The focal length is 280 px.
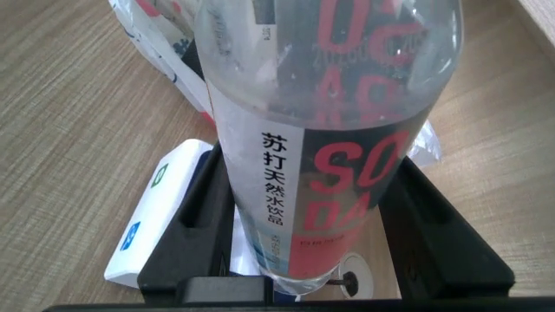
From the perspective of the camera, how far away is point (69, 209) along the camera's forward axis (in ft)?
0.58

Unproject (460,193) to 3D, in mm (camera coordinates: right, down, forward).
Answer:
(232, 50, 359)

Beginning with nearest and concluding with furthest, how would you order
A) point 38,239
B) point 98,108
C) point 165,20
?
point 38,239
point 98,108
point 165,20

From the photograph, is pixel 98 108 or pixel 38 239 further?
pixel 98 108

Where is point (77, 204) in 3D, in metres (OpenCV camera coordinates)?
(-0.130, 0.032, 0.182)

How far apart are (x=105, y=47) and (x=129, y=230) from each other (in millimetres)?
158

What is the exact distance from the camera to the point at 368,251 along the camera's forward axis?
358 millimetres

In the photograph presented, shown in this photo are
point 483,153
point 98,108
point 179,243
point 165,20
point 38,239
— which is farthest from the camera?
point 483,153

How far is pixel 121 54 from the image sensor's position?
244mm

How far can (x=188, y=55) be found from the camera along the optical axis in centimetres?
26.6

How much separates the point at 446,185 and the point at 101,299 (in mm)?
396

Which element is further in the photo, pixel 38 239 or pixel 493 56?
pixel 493 56

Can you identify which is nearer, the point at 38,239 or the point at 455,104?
the point at 38,239

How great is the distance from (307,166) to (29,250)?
18.1 cm

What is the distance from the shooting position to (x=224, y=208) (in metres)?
0.09

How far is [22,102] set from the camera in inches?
7.27

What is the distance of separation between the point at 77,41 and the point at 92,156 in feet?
0.33

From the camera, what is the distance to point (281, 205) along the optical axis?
0.08m

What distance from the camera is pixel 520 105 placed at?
34.6cm

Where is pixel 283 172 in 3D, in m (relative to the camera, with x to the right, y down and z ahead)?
(0.001, 0.005, 0.070)

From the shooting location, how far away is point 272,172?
2.81 inches

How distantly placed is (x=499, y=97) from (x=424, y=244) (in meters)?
0.40

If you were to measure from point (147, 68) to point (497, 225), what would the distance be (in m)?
0.39
